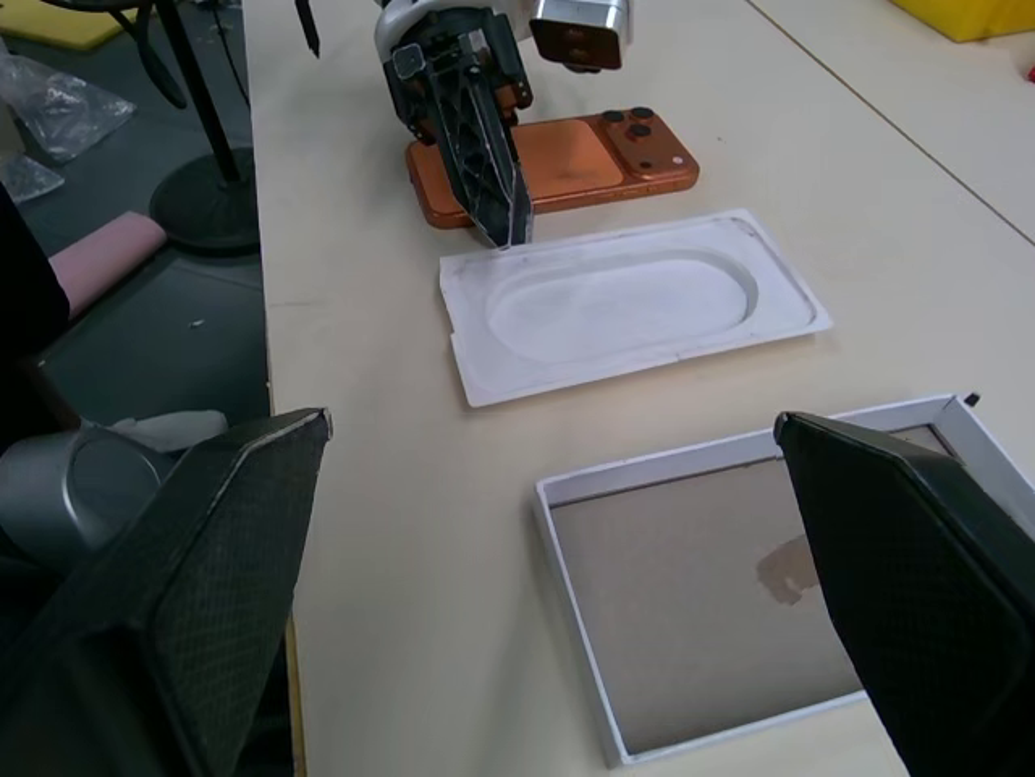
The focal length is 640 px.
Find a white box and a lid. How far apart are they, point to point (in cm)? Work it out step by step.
White box: at (961, 436), depth ≈ 25.2 cm
Lid: at (547, 316), depth ≈ 30.4 cm
Gap across the image ≈ 17.1 cm
Depth gap = 30.4 − 25.2 = 5.2 cm
Total distance = √(gap across the image² + depth gap²) = √(17.1² + 5.2²) = 17.9 cm
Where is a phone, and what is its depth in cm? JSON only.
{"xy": [612, 154], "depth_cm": 37.0}
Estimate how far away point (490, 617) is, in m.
0.214
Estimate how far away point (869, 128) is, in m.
0.413
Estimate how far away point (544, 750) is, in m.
0.187
